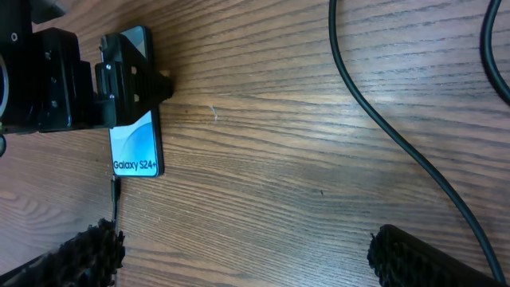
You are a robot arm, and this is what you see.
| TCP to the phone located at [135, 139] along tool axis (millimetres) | 179 |
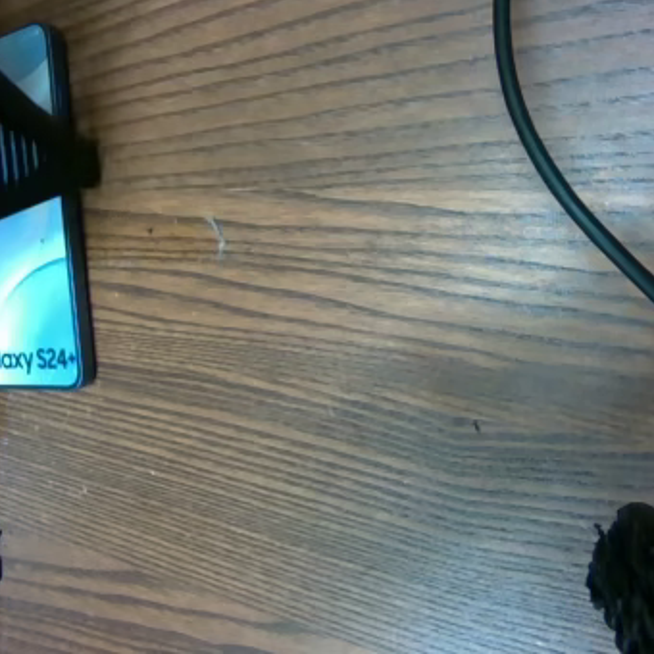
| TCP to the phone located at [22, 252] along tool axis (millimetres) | 186 |
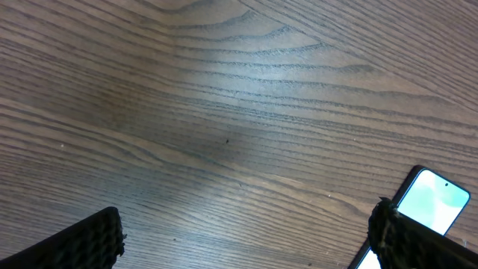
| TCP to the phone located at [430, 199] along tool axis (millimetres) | 120 |
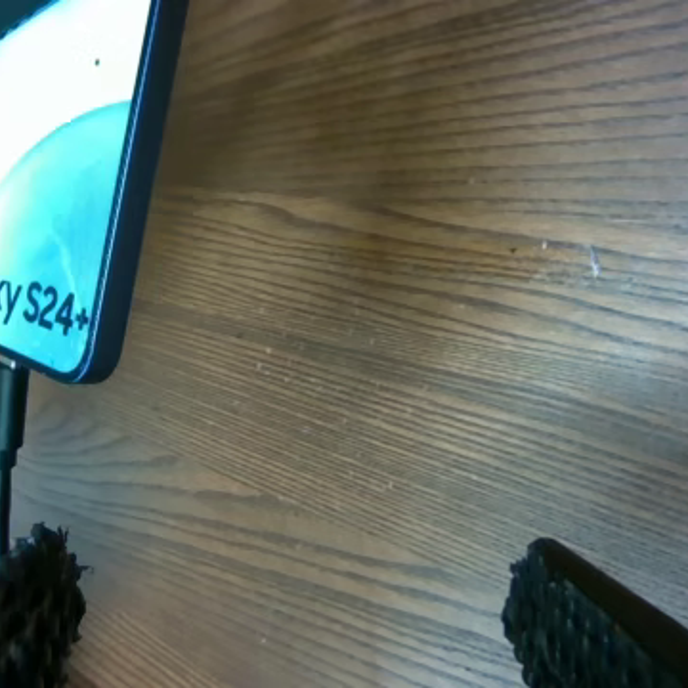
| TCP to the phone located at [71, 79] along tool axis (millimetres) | 68 |
